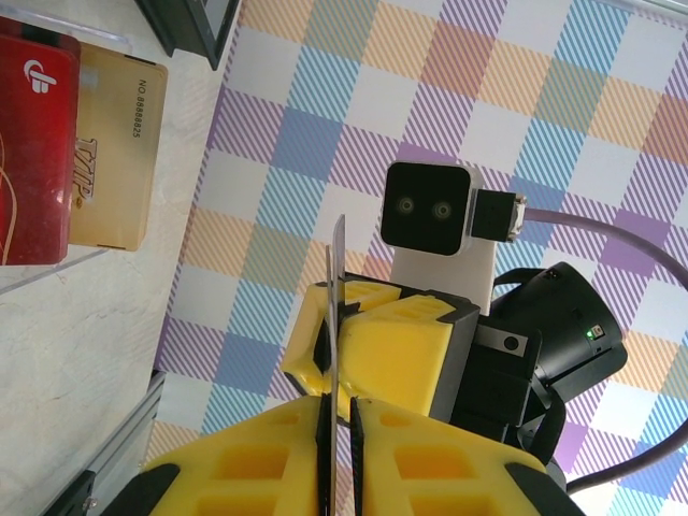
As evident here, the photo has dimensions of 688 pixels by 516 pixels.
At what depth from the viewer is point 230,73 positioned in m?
0.60

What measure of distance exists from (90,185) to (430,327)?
0.16 m

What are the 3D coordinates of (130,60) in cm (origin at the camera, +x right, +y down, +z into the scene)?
(-8.7, -8.3, 17.5)

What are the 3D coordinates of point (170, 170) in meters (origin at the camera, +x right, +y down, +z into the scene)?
(-0.176, -0.094, 0.443)

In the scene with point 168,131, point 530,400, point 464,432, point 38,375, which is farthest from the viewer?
point 168,131

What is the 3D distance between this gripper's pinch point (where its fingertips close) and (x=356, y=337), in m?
0.03

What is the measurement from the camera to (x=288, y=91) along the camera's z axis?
60.6cm

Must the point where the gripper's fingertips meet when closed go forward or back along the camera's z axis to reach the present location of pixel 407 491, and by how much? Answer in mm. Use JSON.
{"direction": "back", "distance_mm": 37}

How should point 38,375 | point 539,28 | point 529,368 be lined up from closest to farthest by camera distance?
point 529,368
point 38,375
point 539,28

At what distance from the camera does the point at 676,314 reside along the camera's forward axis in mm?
662

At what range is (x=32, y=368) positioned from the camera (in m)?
0.29

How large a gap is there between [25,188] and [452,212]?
0.17 meters

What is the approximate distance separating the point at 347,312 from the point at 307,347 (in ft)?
0.05

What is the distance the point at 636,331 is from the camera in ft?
2.18

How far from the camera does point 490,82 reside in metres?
0.61

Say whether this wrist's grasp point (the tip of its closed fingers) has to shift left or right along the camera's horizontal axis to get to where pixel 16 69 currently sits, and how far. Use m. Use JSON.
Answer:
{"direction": "left", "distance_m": 0.111}

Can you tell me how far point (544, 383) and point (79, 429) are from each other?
409mm

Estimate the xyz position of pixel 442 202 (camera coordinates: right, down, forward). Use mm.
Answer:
(48, -26, 194)

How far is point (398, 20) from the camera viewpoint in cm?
59.5

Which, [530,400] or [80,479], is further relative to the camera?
[80,479]

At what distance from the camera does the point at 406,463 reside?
6.8cm

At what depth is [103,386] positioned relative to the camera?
428mm

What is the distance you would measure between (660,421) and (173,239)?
31.98 inches

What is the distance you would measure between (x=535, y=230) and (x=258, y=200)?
0.42 meters

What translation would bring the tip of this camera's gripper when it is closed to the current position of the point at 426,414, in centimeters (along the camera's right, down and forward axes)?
(2.6, 1.1, 3.3)

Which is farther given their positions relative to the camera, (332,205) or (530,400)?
(332,205)

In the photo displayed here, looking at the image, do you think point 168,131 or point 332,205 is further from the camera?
point 332,205
